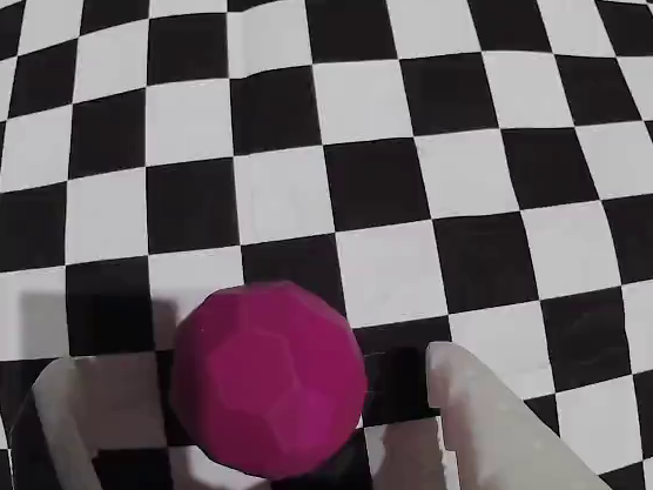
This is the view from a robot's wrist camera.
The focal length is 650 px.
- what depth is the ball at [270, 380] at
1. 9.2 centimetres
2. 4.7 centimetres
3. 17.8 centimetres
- 1. 9.2 centimetres
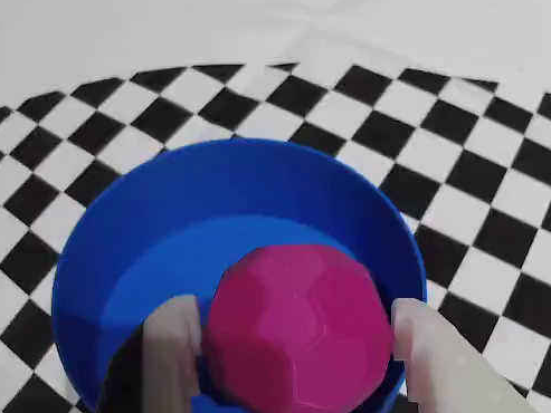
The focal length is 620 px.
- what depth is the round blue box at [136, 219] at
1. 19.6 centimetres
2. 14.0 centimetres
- 1. 19.6 centimetres
